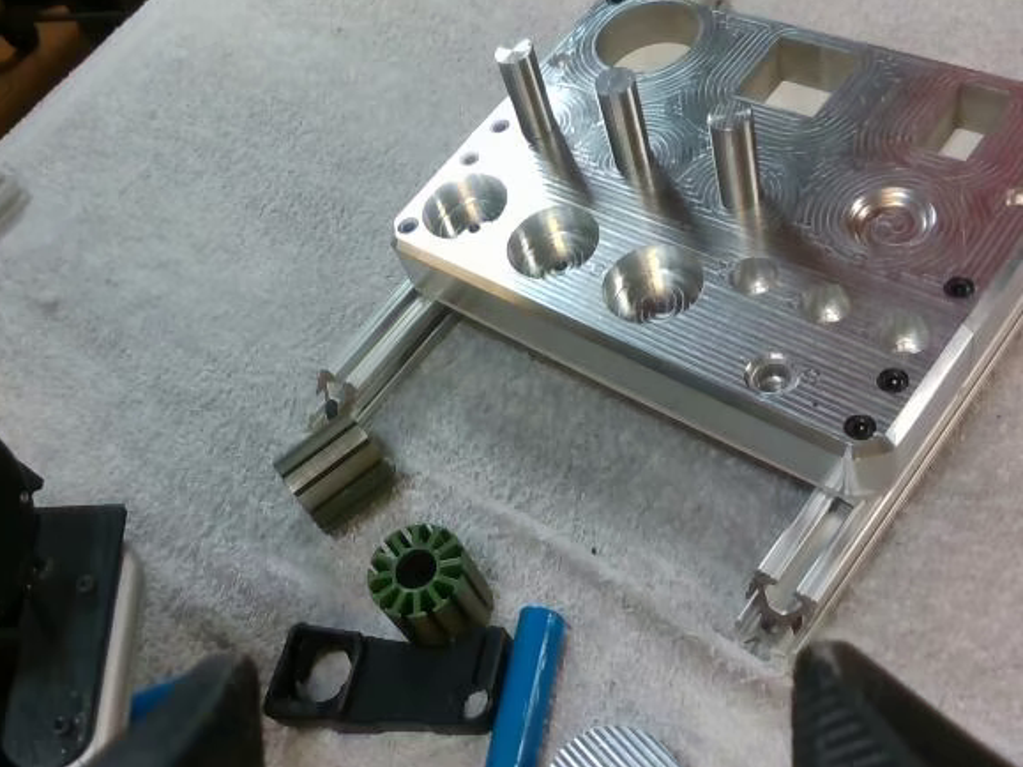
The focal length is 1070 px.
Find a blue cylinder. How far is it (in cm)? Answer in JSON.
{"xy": [538, 644], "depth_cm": 40.8}
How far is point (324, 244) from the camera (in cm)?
58.6
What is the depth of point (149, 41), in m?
0.75
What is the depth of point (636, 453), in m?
0.46
